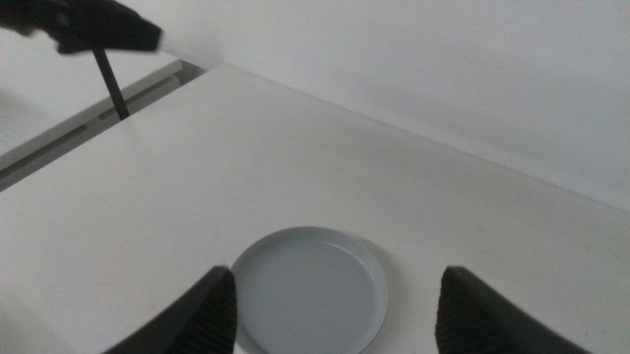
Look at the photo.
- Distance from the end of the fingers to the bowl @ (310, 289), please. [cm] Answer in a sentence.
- Distance from the claw tips to the bowl @ (310, 289) is estimated at 42 cm.
